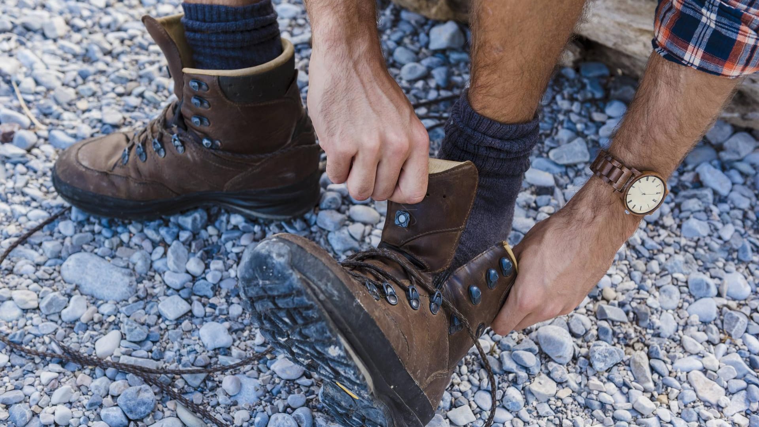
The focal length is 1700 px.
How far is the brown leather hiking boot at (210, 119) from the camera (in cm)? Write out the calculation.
Opposite edges: (51, 172), (321, 172)
Real size ≈ 25.9 cm
Apparent size = 321 − 51 = 270 px
Distance = focal length × real size ÷ apparent size = 1700 × 25.9 ÷ 270 = 163.1 cm
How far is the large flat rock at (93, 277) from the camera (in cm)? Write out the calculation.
Opposite edges: (63, 262), (133, 294)
Real size ≈ 7.3 cm
Apparent size = √((133 − 63)² + (294 − 262)²) = 77 px
Distance = focal length × real size ÷ apparent size = 1700 × 7.3 ÷ 77 = 161.2 cm
